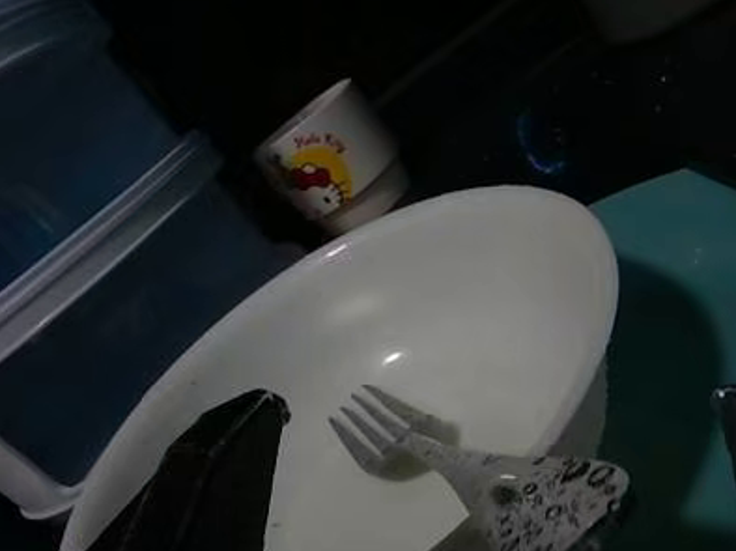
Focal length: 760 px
Which is the more distant of point x=133, y=458 and point x=133, y=279? Return JSON.
Answer:
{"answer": "point x=133, y=279"}
Which is the more distant of point x=613, y=83 and point x=198, y=544? Return JSON.
Answer:
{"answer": "point x=613, y=83"}
Which is the more distant of point x=587, y=6 and point x=522, y=71? Return JSON.
Answer:
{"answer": "point x=522, y=71"}
Range to point x=692, y=531 in meters? Return JSON.
Answer:
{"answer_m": 0.149}
